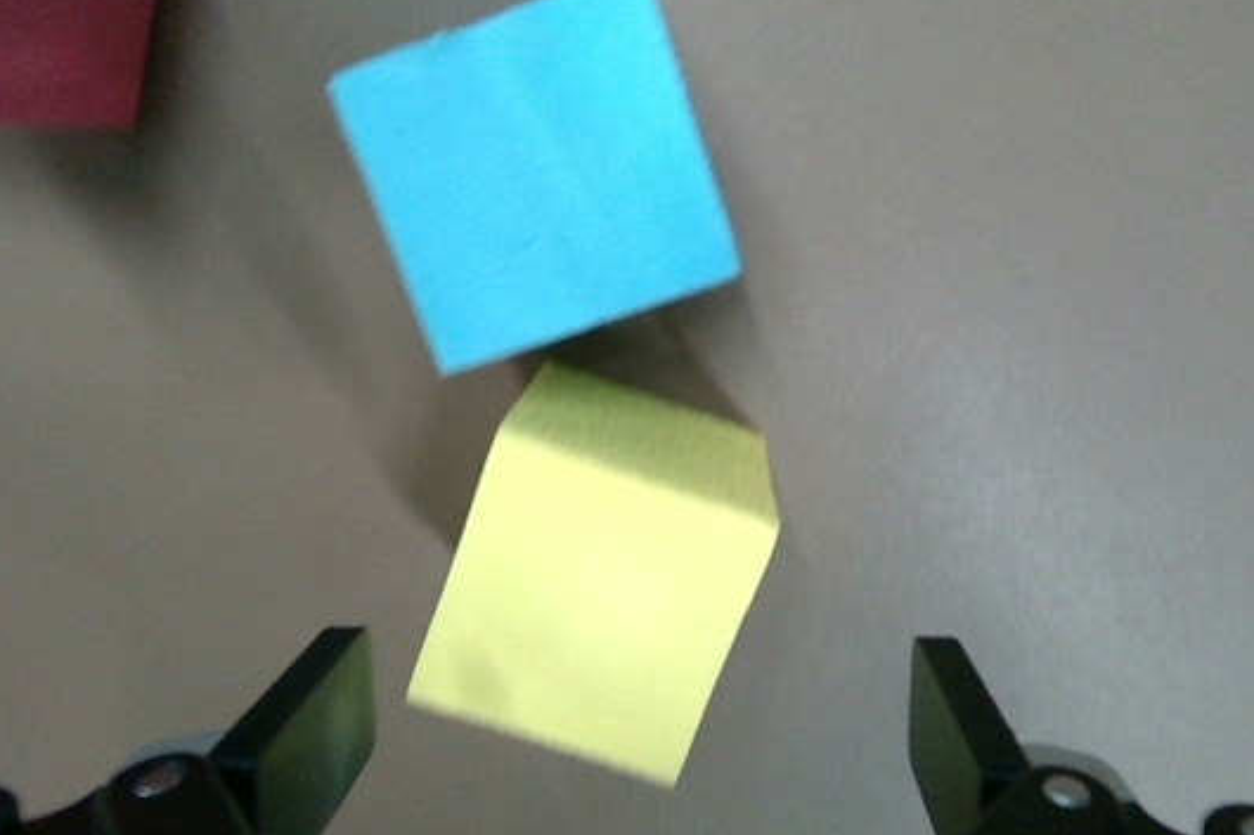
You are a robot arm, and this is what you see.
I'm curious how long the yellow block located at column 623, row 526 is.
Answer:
8.1 cm.
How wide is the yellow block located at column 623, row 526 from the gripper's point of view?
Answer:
5.7 cm.
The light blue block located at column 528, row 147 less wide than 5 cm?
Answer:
No.
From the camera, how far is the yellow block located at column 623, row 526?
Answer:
17.9 cm.
